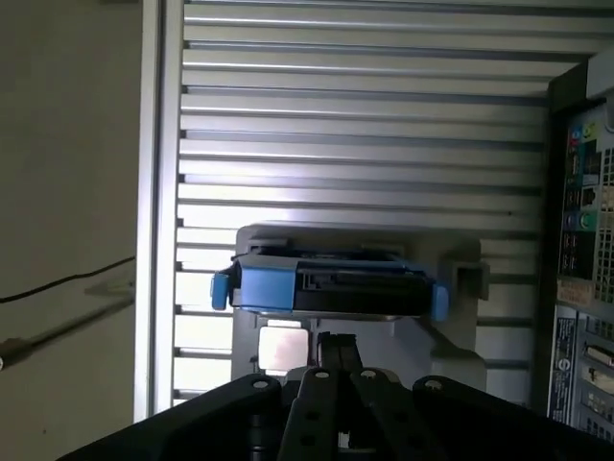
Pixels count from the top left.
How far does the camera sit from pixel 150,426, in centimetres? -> 8.7
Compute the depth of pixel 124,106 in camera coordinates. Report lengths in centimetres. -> 114.6
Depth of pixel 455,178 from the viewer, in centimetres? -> 33.9
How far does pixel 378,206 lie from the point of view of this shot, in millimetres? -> 339
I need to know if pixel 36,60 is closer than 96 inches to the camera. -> Yep
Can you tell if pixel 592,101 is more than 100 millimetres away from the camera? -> Yep
